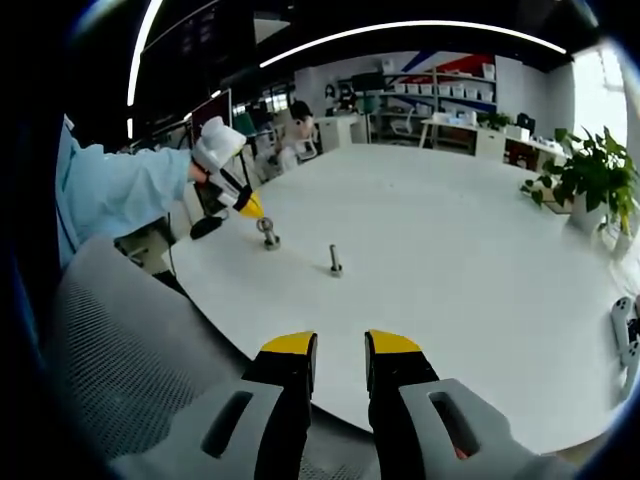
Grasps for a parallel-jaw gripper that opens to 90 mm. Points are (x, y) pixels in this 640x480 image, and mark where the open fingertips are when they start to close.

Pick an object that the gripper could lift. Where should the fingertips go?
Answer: [[322, 257], [349, 265]]

